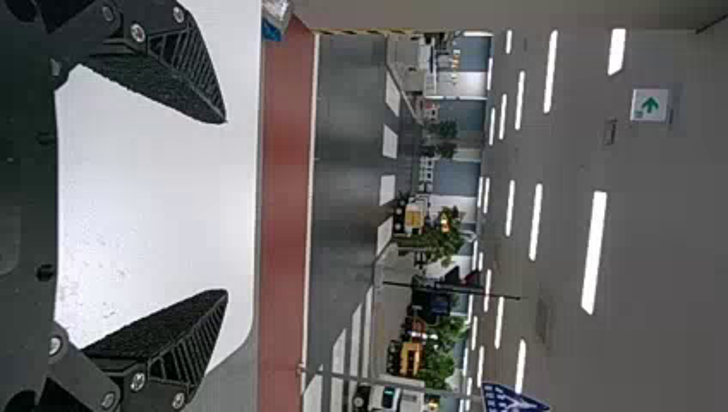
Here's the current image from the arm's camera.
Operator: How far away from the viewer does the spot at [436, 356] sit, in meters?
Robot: The spot at [436, 356] is at a depth of 10.48 meters.
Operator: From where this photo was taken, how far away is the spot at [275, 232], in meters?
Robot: From the lens, the spot at [275, 232] is about 2.58 meters away.
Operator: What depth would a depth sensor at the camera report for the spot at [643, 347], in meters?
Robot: In this image, the depth of the spot at [643, 347] is roughly 2.81 meters.
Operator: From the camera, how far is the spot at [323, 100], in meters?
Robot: Looking through the camera, the spot at [323, 100] is about 3.38 meters away.
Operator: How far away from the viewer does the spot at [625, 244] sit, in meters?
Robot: The camera sees the spot at [625, 244] at a depth of 3.20 meters.
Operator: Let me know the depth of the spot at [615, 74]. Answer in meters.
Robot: The spot at [615, 74] sits 3.63 meters from the camera.
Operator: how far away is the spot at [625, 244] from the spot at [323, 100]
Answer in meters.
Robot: The actual distance between the spot at [323, 100] and the spot at [625, 244] is close to 2.94 meters.
